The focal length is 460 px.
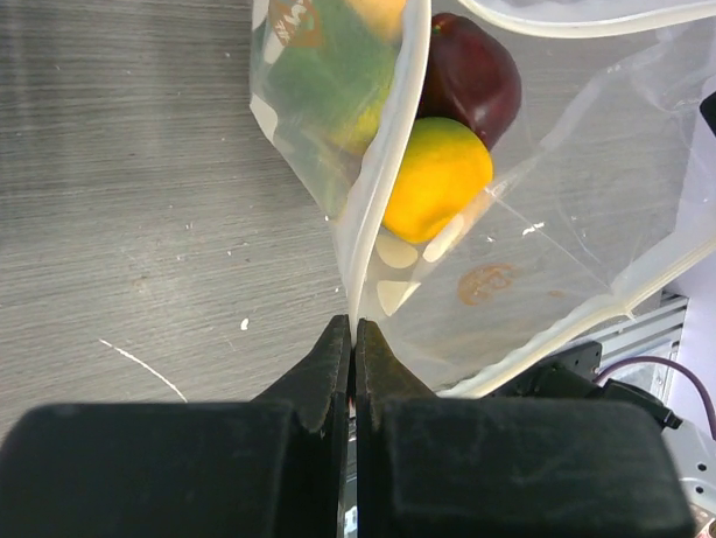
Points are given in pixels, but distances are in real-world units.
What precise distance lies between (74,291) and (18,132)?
97 mm

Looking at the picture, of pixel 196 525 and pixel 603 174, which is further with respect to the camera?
pixel 603 174

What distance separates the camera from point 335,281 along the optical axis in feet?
1.24

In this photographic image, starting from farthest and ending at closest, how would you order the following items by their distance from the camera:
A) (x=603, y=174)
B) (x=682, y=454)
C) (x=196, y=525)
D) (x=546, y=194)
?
(x=603, y=174) → (x=546, y=194) → (x=682, y=454) → (x=196, y=525)

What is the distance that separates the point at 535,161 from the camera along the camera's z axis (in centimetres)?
45.3

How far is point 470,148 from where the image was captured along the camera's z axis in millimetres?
219

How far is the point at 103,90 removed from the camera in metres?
0.27

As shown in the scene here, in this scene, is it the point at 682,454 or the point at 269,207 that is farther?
the point at 682,454

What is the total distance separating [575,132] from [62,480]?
0.53 m

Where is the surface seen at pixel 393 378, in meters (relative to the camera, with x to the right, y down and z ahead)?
(0.007, 0.022, 0.092)

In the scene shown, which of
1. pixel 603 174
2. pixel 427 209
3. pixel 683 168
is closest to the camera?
pixel 427 209

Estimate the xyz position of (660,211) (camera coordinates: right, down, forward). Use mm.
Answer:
(390, -74, 584)

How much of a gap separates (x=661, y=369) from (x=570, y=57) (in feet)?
1.69

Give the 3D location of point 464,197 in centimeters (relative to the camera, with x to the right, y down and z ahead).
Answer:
(5.2, -3.5, 22.4)

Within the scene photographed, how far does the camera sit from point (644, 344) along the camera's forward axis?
658 mm

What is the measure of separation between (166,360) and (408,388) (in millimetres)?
283

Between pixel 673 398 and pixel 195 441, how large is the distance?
2.915ft

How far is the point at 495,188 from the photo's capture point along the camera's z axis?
0.44 m

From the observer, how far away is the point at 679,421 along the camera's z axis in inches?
16.05

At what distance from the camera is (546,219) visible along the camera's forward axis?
1.577 feet

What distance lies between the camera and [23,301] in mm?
273

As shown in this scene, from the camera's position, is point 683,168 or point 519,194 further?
point 683,168

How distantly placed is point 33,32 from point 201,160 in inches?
4.21
